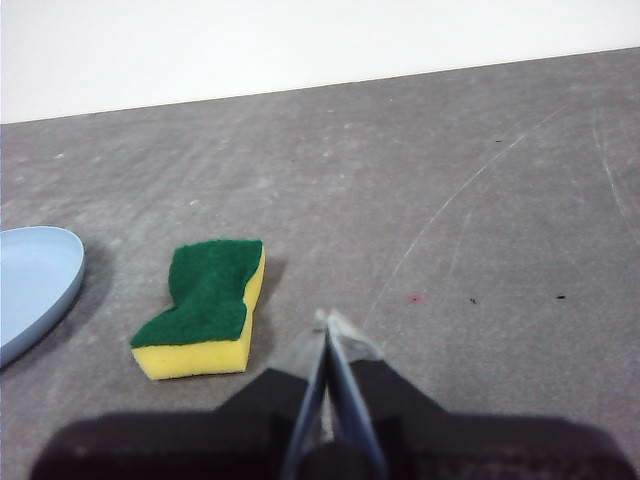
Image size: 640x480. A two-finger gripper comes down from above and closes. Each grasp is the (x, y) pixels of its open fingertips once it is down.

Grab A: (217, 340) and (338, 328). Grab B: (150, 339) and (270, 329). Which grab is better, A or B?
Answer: B

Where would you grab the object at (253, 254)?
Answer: [[158, 311], [273, 296]]

